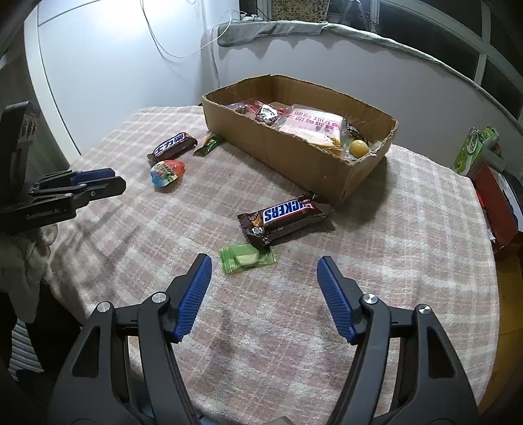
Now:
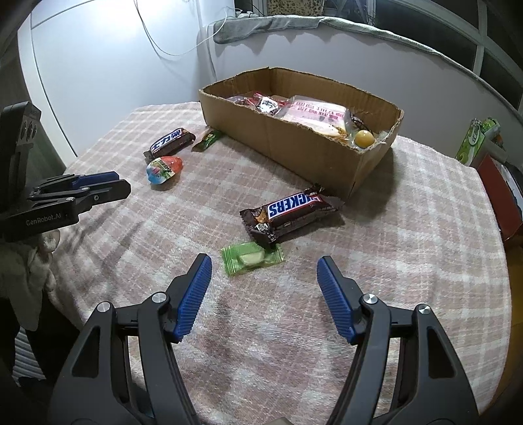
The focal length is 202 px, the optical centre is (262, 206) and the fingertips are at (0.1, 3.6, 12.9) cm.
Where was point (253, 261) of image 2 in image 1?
[249, 261]
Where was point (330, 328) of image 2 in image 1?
[317, 325]
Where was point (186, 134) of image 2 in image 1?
[188, 139]
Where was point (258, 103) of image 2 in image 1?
[258, 110]
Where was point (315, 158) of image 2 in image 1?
[310, 167]
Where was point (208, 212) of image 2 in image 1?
[208, 215]
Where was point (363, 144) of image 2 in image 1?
[357, 154]
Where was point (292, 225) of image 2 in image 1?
[285, 229]
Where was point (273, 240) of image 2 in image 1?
[267, 243]
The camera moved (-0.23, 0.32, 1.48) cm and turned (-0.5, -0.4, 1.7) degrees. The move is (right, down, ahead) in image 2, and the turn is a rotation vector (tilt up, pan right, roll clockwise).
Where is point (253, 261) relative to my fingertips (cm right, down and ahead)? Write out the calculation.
Match in image 1: (249, 261)
Lens distortion: small
Without the rotation = (249, 261) rotated by (0.5, 0.4, -1.7) degrees = (252, 259)
Shift in y = 259 − 261 = -2 px, too small to triangulate
Depth ≈ 15.2 cm
Right of the camera = (x − centre x) × depth ÷ focal length = (253 − 262) × 15.2 ÷ 202 = -0.7 cm
Down from the camera = (y − centre y) × depth ÷ focal length = (261 − 206) × 15.2 ÷ 202 = 4.1 cm
From the fingertips = (right, down, depth) − fingertips = (-0.7, 4.1, 15.2) − (0.1, 3.6, 12.9) = (-0.8, 0.5, 2.3) cm
Between the fingers? no
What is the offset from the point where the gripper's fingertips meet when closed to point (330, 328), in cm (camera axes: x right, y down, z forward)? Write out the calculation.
Match in image 1: (317, 325)
Lens distortion: too large to triangulate
Depth ≈ 11.7 cm
Right of the camera ≈ 4.8 cm
Down from the camera ≈ 8.5 cm
From the fingertips = (right, down, depth) − fingertips = (4.8, 8.5, 11.7) − (0.1, 3.6, 12.9) = (4.7, 4.9, -1.2) cm
Between the fingers? no
